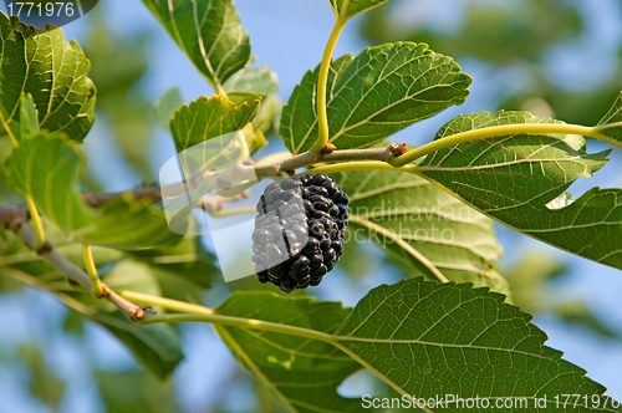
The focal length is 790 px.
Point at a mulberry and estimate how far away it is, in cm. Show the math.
Location: (299, 232)
Opposite edges: (278, 286), (321, 174)
Span in pixels = sqrt((321 - 278)^2 + (286 - 174)^2) = 120 px
Real span: about 2.1 cm
Depth = focal length * real span / span in pixels = 790 * 2.1 / 120 = 13.8 cm
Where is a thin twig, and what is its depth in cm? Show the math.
Location: (71, 269)
Opposite edges: (11, 224), (141, 319)
Span in pixels = sqrt((141 - 11)^2 + (319 - 224)^2) = 161 px
Real span: about 3.0 cm
Depth = focal length * real span / span in pixels = 790 * 3.0 / 161 = 14.7 cm
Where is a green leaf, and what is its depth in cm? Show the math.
Location: (375, 95)
Opposite edges: (283, 125), (459, 67)
Span in pixels = sqrt((459 - 283)^2 + (125 - 67)^2) = 185 px
Real span: about 3.4 cm
Depth = focal length * real span / span in pixels = 790 * 3.4 / 185 = 14.5 cm
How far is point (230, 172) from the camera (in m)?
0.151
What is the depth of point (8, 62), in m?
0.143
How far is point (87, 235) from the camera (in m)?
0.120
